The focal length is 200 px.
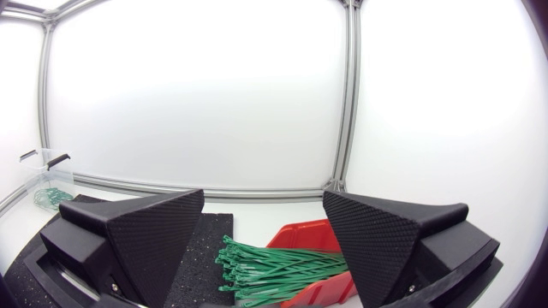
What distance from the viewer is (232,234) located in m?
0.446

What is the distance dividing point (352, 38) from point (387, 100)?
0.834ft

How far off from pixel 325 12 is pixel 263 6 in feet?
0.712

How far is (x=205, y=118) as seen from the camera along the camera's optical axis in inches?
23.11

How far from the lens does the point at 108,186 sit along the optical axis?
1.814 feet

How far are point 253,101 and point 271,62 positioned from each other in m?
0.138

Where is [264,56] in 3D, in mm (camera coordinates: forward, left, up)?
(560, 6, 270)

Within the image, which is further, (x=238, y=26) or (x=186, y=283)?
(x=238, y=26)

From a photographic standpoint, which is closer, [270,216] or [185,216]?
[185,216]

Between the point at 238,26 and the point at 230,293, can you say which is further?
the point at 238,26

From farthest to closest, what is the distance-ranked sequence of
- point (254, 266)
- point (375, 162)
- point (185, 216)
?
point (375, 162) → point (254, 266) → point (185, 216)

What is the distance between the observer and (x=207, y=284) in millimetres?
288

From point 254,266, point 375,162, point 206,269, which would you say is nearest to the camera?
point 254,266

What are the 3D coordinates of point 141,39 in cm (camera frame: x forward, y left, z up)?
(48.3, 41.5, 35.0)

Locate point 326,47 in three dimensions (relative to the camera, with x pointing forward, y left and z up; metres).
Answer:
(0.573, -0.203, 0.324)

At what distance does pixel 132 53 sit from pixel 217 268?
26.81 inches

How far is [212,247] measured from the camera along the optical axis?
1.290 feet

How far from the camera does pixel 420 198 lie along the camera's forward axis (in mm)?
314

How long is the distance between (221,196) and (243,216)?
0.112 m

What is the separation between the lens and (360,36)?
0.524 meters

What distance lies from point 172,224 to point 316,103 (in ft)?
2.000

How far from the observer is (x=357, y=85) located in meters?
0.569

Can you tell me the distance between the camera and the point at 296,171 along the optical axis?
0.671 m
